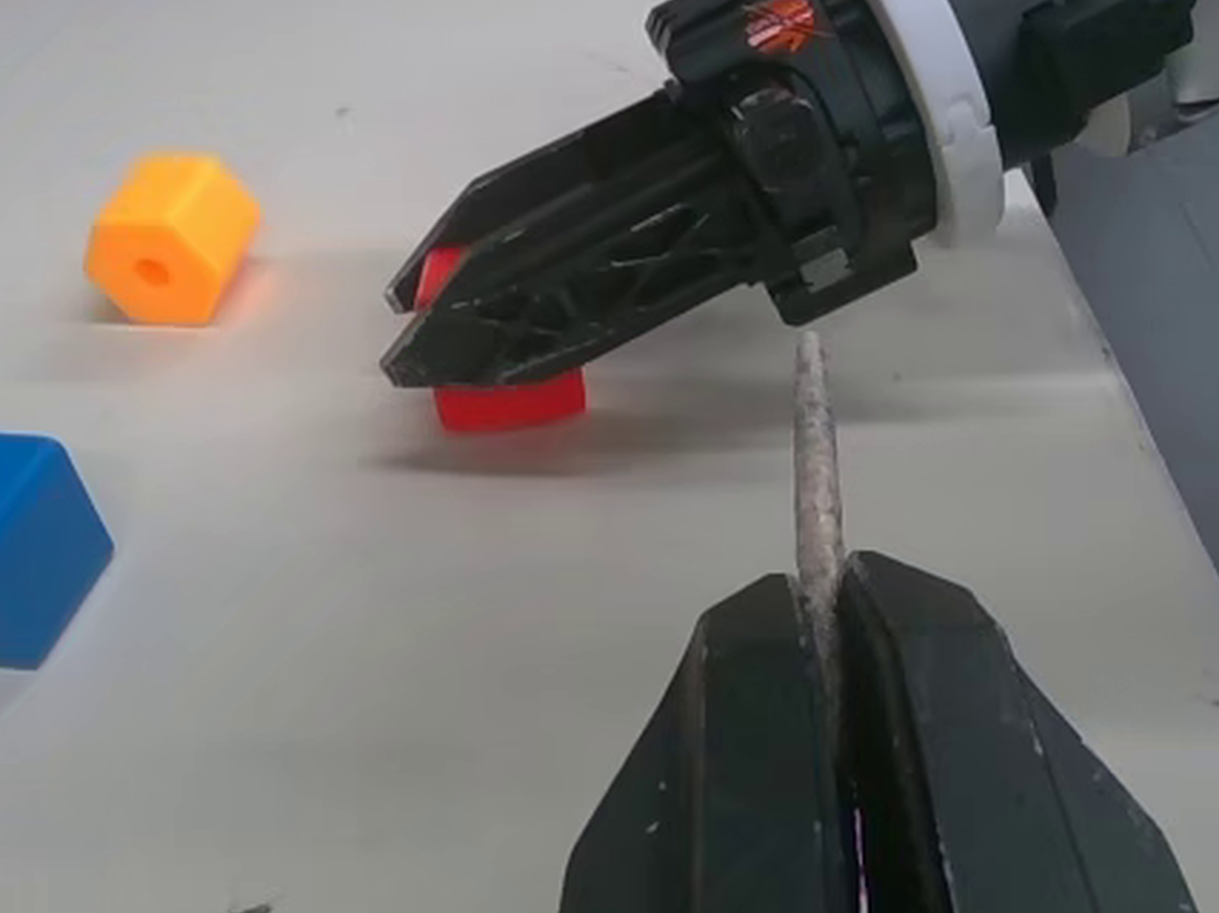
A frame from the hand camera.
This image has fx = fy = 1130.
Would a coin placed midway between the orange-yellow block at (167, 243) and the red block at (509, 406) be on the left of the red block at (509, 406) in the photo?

yes

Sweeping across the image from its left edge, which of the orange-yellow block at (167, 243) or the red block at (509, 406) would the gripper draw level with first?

the orange-yellow block

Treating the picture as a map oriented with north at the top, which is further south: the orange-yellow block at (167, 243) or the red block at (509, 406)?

the red block

